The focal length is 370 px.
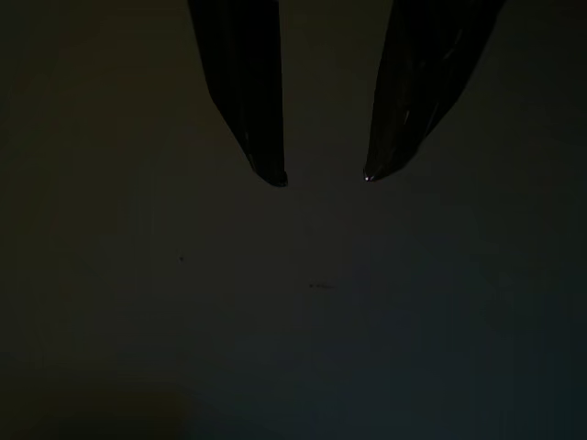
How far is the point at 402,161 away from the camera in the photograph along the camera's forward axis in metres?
0.09
